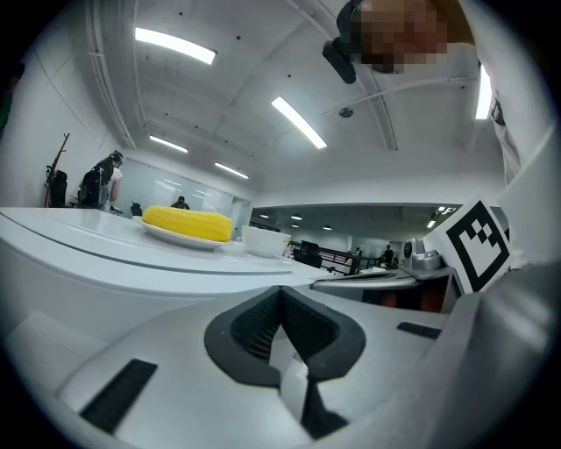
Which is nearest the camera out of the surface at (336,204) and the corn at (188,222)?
corn at (188,222)
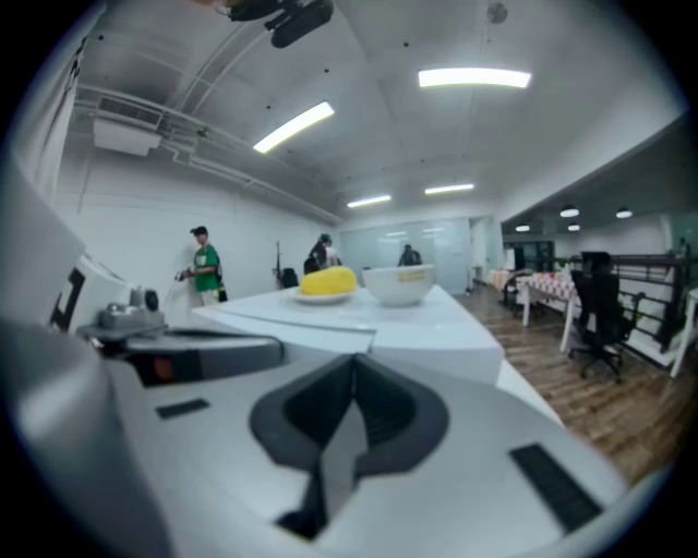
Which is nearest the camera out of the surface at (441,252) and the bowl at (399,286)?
bowl at (399,286)
